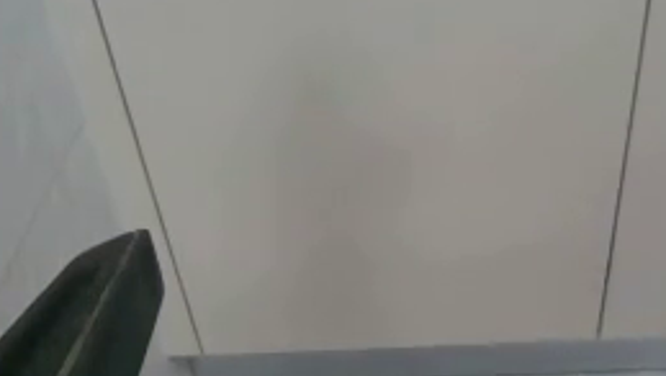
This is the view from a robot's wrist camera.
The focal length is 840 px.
Seen from the camera, pixel <525, 361> lies at a depth of 87.7 centimetres.
The straight-line distance between pixel <525, 361> and pixel <248, 289> is 31.9 centimetres.
Pixel <209, 230> appears at a camera distance of 72.9 centimetres.
Of pixel <641, 282> and pixel <32, 227>, the shallower in depth is pixel <32, 227>.
The depth of pixel <330, 310> is 77.5 centimetres.
